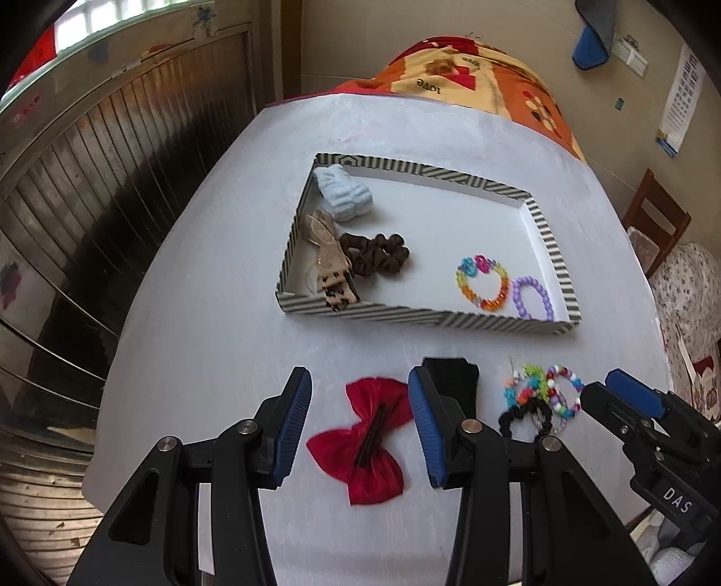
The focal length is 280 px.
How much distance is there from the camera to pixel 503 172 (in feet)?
1.357

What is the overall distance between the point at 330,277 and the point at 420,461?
17.2cm

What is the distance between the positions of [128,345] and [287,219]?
0.239m

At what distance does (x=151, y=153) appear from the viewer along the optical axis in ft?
0.990

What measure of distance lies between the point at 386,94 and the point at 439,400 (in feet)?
1.784

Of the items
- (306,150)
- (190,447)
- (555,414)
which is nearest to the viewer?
(190,447)

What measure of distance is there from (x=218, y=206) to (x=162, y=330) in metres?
0.180

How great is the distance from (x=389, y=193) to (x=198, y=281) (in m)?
0.263

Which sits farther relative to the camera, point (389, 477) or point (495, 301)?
point (495, 301)

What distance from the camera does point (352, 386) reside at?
223 mm

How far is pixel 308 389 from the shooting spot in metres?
0.113

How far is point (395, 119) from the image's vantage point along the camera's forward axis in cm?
41.5

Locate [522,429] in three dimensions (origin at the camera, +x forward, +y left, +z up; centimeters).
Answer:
(22.0, -16.1, -12.6)

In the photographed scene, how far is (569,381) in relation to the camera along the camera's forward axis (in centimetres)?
24.8

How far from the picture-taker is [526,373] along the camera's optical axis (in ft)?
0.806

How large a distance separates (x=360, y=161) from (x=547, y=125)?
0.507 meters

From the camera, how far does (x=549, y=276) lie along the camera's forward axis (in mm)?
306

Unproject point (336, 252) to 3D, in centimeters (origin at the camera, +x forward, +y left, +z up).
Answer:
(23.3, 2.0, 4.3)

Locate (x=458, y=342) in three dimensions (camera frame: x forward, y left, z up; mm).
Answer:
(260, -96, -39)

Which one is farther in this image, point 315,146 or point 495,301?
point 315,146

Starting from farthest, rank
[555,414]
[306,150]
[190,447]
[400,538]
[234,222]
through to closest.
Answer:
[306,150]
[234,222]
[555,414]
[400,538]
[190,447]

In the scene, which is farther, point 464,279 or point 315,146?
point 315,146

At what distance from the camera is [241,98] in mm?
487
